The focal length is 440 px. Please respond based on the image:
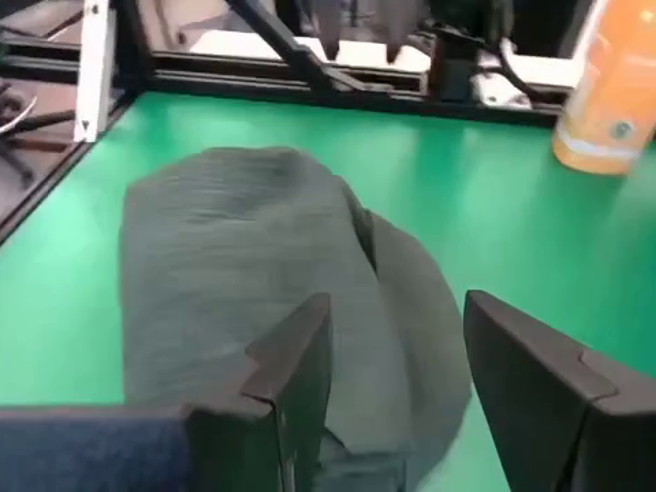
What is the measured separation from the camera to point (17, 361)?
29.0 centimetres

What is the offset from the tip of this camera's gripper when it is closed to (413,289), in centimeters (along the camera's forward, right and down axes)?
(17.5, 3.9, 1.0)

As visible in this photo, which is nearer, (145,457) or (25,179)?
(145,457)

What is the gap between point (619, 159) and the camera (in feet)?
1.305

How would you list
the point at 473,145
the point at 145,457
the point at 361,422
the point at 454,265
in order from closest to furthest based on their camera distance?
the point at 145,457 → the point at 361,422 → the point at 454,265 → the point at 473,145

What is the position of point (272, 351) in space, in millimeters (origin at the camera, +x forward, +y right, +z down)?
(75, -9, 18)

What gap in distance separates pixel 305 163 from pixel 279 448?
0.843 ft

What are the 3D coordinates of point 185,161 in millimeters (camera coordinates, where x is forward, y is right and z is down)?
(292, -92, -54)

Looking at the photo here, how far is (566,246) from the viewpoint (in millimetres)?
352

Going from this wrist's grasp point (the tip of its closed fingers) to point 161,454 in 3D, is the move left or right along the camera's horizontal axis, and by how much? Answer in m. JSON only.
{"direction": "left", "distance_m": 0.030}

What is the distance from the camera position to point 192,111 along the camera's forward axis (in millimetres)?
500

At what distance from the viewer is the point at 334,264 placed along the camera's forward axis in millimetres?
243

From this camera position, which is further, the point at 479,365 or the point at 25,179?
the point at 25,179

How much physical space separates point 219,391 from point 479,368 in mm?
58

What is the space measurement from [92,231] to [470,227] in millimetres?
312

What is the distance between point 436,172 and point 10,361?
1.186 ft

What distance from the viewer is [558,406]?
0.064m

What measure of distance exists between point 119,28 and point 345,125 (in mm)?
260

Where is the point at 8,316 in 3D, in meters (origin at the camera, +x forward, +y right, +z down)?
(0.314, -0.218, 0.048)

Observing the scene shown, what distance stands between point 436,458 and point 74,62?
582mm

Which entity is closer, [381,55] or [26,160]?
[381,55]

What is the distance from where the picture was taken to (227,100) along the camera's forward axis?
51.7cm

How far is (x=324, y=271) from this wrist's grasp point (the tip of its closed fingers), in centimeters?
13.5

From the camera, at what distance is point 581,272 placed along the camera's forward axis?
33.4 centimetres

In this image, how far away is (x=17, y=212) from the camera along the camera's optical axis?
1.278 ft

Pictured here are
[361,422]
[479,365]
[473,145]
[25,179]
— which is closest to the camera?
[479,365]

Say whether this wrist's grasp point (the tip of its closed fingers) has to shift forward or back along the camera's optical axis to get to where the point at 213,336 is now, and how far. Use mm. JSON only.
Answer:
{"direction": "forward", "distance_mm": 114}
